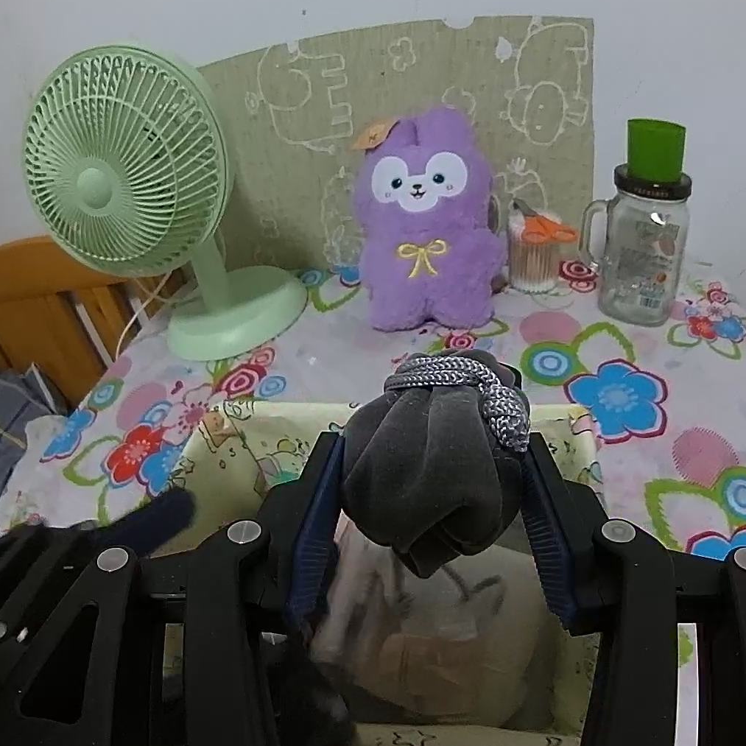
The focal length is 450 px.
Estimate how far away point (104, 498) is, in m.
0.284
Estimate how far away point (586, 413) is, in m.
0.198
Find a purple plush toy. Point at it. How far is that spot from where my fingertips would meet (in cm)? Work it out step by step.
Where the fingertips would meet: pixel (434, 455), depth ≈ 12.9 cm
Purple plush toy: pixel (431, 259), depth ≈ 39.9 cm
Forward = object depth − fingertip depth = 39.9 − 12.9 = 27.0 cm
Right of the fingertips ≈ 0.0 cm
Down from the fingertips ≈ -9.9 cm
Straight-line distance = √(forward² + right² + down²) = √(27.0² + 0.0² + (-9.9)²) = 28.8 cm
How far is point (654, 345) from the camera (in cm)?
37.6
